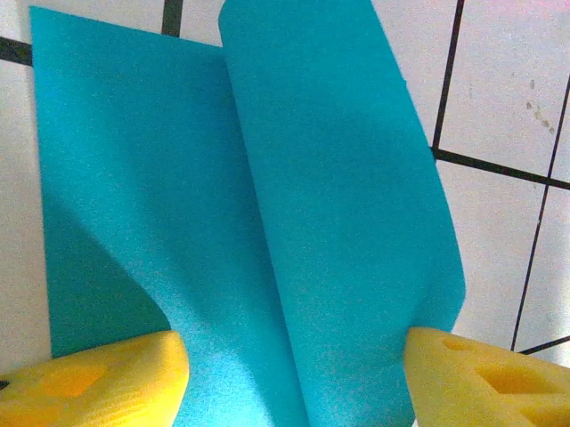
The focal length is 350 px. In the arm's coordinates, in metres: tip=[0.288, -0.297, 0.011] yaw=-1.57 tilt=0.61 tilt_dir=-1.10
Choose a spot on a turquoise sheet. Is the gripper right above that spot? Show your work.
Turquoise sheet: pixel (291, 244)
Going straight down, the gripper lands at: (288, 343)
Offset right in the image ≈ -0.001 m
Offset up in the image ≈ 0.028 m
Image right, in the arm's axes = (cos(yaw), sin(yaw)) = (cos(-1.57), sin(-1.57)) = (0.001, -1.000)
Image up, in the arm's axes = (-sin(yaw), cos(yaw)) = (1.000, 0.001)
Move = offset right · image right + offset up · image up = -0.001 · (0.001, -1.000) + 0.028 · (1.000, 0.001) = (0.028, 0.001) m
Goal = tip + move = (0.288, -0.297) + (0.028, 0.001) = (0.316, -0.296) m
Distance to move = √(0.028² + 0.001²) = 0.028 m
Lined up (within 0.02 m)? 0.028 ≥ 0.02, so no
